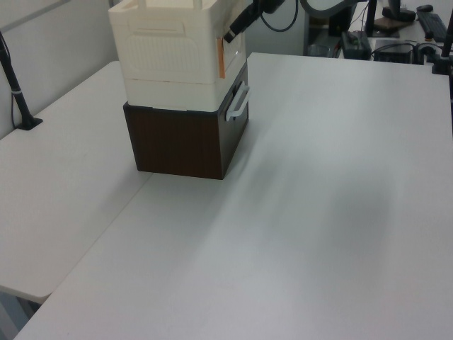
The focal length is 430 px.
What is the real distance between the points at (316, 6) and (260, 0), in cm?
18.2
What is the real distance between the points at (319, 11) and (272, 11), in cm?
18.1
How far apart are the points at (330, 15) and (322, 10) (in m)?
0.03
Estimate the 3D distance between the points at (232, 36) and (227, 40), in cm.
1.6
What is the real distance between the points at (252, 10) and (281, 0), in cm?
7.1
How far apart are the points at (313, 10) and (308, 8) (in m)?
0.01
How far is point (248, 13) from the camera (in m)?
1.00
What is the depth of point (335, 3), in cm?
85.1
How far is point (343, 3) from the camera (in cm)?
85.1
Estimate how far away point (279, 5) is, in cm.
100.9
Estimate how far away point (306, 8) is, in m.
0.89
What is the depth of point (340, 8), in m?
0.86
